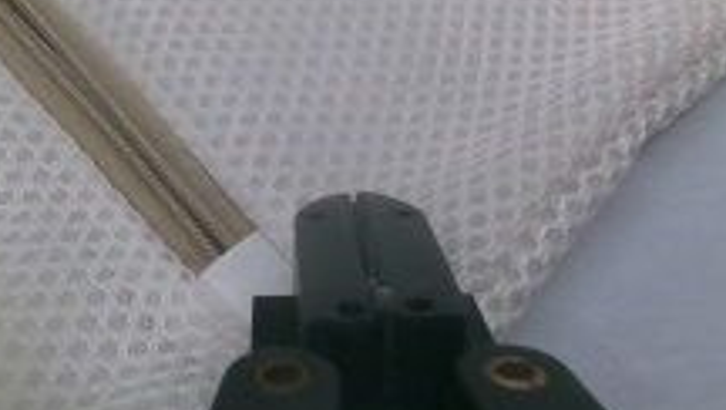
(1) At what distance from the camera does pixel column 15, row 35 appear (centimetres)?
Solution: Measured from the camera, pixel column 15, row 35 is 13.3 centimetres away.
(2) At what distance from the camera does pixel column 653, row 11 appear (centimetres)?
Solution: Measured from the camera, pixel column 653, row 11 is 13.2 centimetres away.
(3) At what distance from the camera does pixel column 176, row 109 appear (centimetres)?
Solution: Measured from the camera, pixel column 176, row 109 is 11.3 centimetres away.
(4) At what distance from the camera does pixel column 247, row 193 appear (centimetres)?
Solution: Measured from the camera, pixel column 247, row 193 is 10.2 centimetres away.
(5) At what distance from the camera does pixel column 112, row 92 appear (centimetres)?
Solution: Measured from the camera, pixel column 112, row 92 is 11.7 centimetres away.
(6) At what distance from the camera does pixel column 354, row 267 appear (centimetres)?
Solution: Measured from the camera, pixel column 354, row 267 is 8.1 centimetres away.
